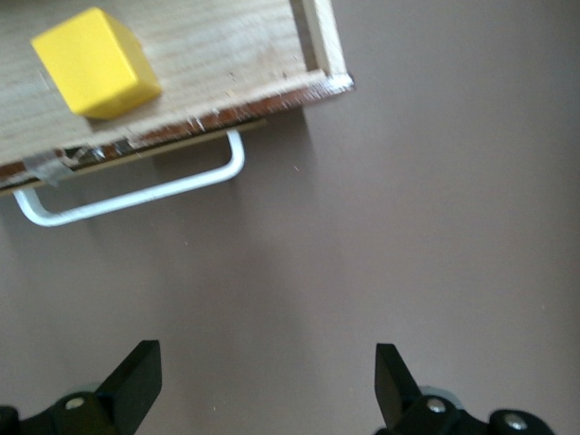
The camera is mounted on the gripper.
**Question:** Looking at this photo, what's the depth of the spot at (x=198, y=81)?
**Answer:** 27.9 cm

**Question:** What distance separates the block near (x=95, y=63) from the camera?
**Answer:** 23.0 cm

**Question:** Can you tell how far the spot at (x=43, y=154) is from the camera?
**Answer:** 22.4 cm

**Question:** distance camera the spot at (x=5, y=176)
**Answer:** 22.6 cm

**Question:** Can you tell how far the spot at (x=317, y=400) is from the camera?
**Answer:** 45.4 cm

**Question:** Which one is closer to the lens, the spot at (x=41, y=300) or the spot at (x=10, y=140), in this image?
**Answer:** the spot at (x=10, y=140)

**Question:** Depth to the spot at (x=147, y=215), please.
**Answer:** 41.7 cm

